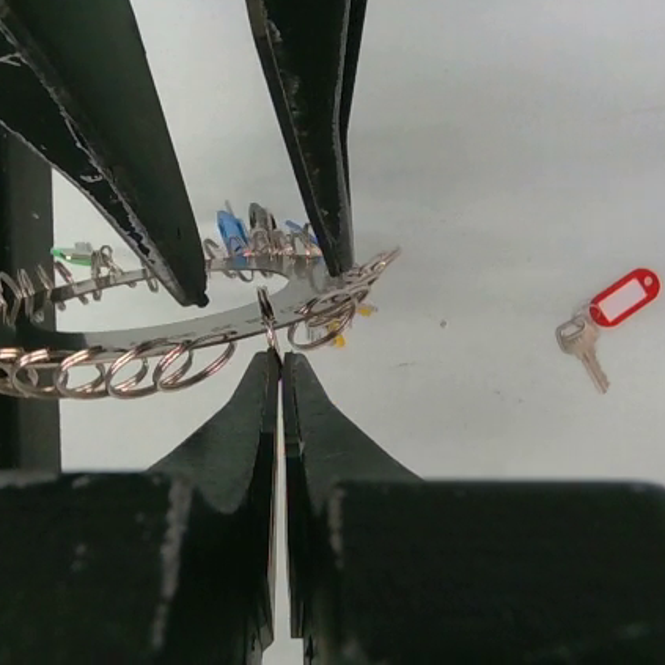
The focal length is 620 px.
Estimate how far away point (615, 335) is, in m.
0.39
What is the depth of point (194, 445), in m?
0.09
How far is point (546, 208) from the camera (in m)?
0.39
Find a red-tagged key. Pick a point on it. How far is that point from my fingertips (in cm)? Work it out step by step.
Where the fingertips would meet: at (282, 361), depth ~ 14.9 cm
Red-tagged key: at (637, 288), depth ~ 38.8 cm
Forward = object depth - fingertip depth = 38.8 - 14.9 = 23.9 cm
Right of the fingertips ~ 22.4 cm
Down from the fingertips ~ -1.9 cm
Straight-line distance = sqrt(forward**2 + right**2 + down**2) = sqrt(23.9**2 + 22.4**2 + (-1.9)**2) = 32.8 cm
